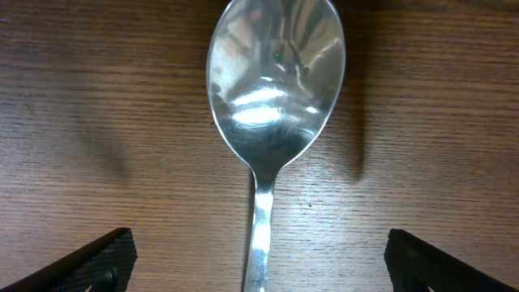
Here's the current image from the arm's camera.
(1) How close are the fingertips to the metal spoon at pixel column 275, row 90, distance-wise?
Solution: about 0.054 m
